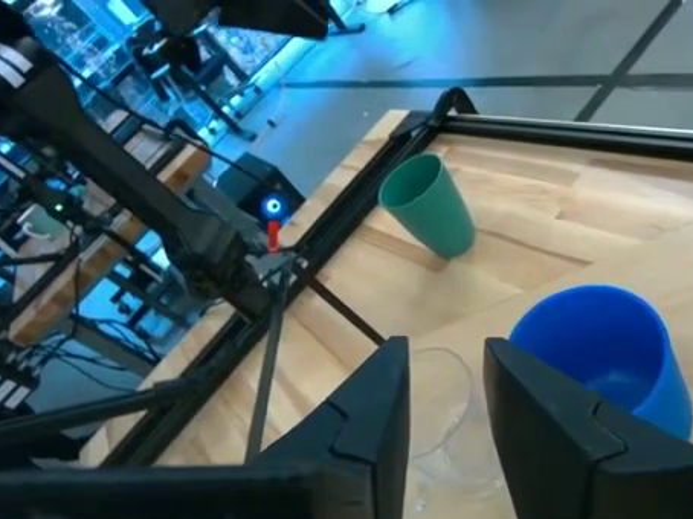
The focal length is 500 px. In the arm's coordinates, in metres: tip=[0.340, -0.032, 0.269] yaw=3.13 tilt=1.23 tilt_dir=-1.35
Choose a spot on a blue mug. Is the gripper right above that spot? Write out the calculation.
Blue mug: pixel (594, 333)
Spot straight below the gripper: below the image
Error right in the image ≈ 0.005 m
Error up in the image ≈ 0.120 m
Image right, in the arm's axes = (cos(yaw), sin(yaw)) = (cos(3.13), sin(3.13)) = (-1.000, 0.012)
Image up, in the arm's axes = (-sin(yaw), cos(yaw)) = (-0.012, -1.000)
Move = error right × image right + error up × image up = 0.005 × (-1.000, 0.012) + 0.120 × (-0.012, -1.000) = (-0.006, -0.120) m
New position = tip + move = (0.340, -0.032) + (-0.006, -0.120) = (0.334, -0.152) m
Length of the move = √((-0.006)² + (-0.120)²) = 0.120 m
Lined up (within 0.02 m)? 0.120 ≥ 0.02, so no
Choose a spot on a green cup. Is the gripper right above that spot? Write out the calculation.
Green cup: pixel (422, 199)
Spot straight below the gripper: below the image
Error right in the image ≈ -0.111 m
Error up in the image ≈ 0.338 m
Image right, in the arm's axes = (cos(yaw), sin(yaw)) = (cos(3.13), sin(3.13)) = (-1.000, 0.012)
Image up, in the arm's axes = (-sin(yaw), cos(yaw)) = (-0.012, -1.000)
Move = error right × image right + error up × image up = -0.111 × (-1.000, 0.012) + 0.338 × (-0.012, -1.000) = (0.107, -0.339) m
New position = tip + move = (0.340, -0.032) + (0.107, -0.339) = (0.447, -0.371) m
Length of the move = √(0.107² + (-0.339)²) = 0.355 m
Lined up (within 0.02 m)? 0.355 ≥ 0.02, so no
